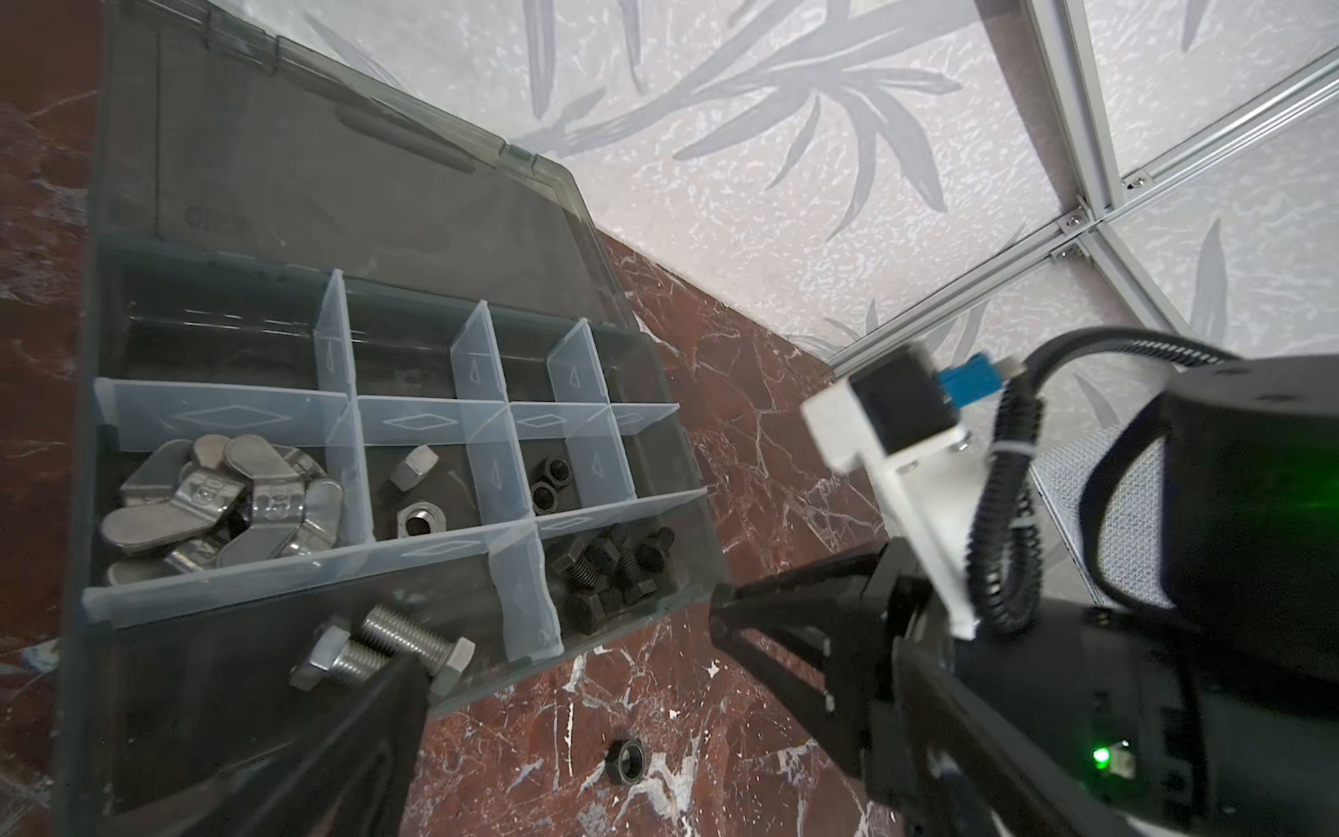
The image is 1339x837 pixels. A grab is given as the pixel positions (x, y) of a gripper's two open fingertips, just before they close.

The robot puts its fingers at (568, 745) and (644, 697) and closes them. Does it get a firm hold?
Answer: No

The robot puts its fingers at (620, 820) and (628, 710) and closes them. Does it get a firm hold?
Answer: Yes

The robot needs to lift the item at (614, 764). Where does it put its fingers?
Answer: [[620, 810], [623, 717]]

